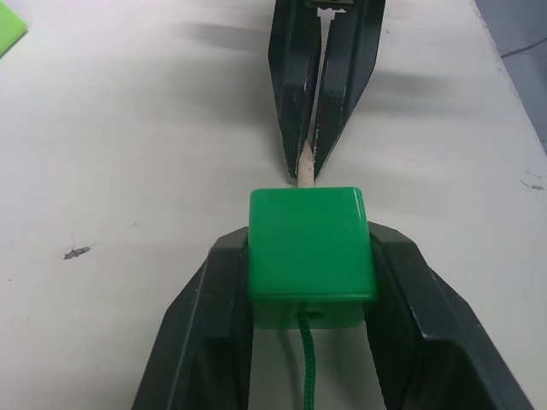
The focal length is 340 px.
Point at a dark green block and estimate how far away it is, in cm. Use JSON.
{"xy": [310, 243], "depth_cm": 7.6}
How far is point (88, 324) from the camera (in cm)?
9.5
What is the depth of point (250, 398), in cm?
8.3
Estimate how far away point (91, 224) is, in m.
0.11
